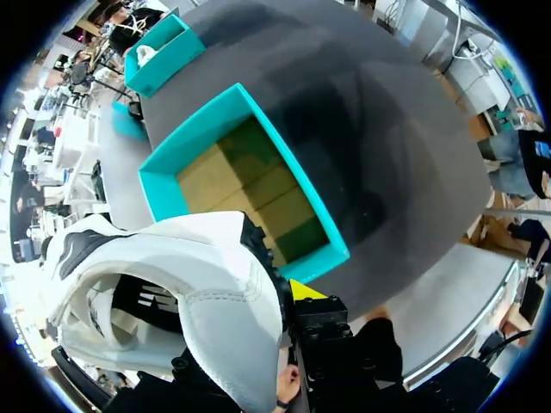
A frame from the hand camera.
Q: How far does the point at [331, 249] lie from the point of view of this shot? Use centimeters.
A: The camera is 33.4 cm from the point at [331, 249].
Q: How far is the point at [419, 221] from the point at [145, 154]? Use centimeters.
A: Looks like 147.5 cm.
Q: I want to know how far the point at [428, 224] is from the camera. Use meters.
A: Its depth is about 0.351 m.
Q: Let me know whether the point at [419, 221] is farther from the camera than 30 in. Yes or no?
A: No.
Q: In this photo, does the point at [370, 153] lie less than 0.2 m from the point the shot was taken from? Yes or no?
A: No.
